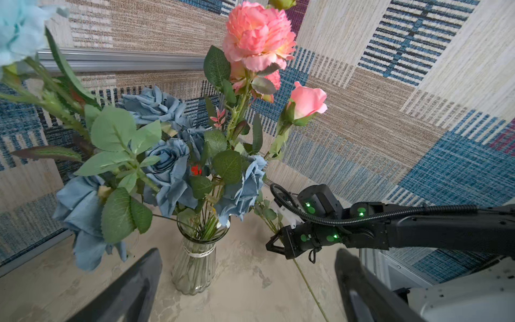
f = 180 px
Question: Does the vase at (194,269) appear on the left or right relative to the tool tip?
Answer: Left.

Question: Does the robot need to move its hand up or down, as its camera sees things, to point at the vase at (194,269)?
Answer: Down.

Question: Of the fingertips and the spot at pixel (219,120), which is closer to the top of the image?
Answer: The spot at pixel (219,120).

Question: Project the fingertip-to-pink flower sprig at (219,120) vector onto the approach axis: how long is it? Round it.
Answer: 18 cm.

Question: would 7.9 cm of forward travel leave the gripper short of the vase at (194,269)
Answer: Yep.

